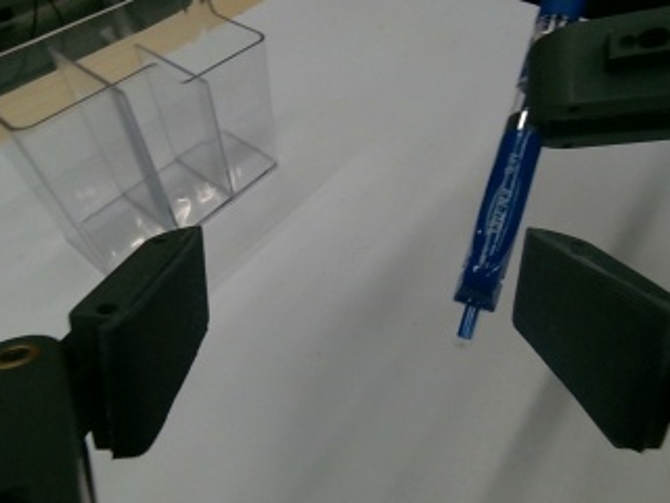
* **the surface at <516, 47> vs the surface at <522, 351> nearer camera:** the surface at <522, 351>
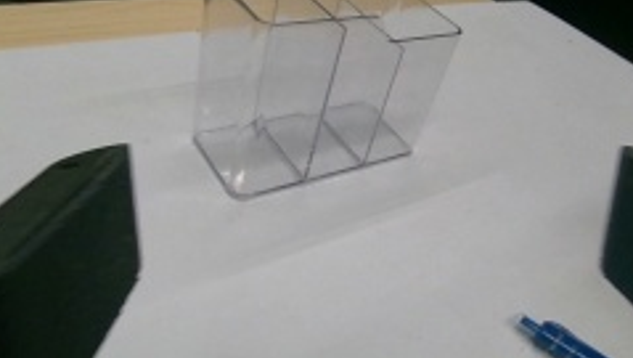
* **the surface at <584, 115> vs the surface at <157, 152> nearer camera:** the surface at <157, 152>
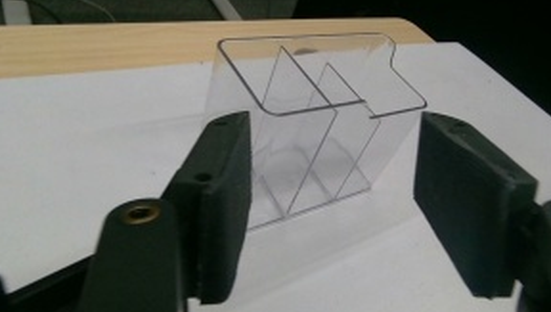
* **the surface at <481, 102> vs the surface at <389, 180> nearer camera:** the surface at <389, 180>
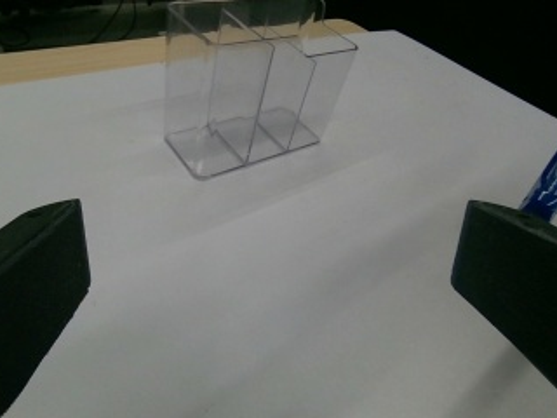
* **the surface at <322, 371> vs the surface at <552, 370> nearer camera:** the surface at <552, 370>
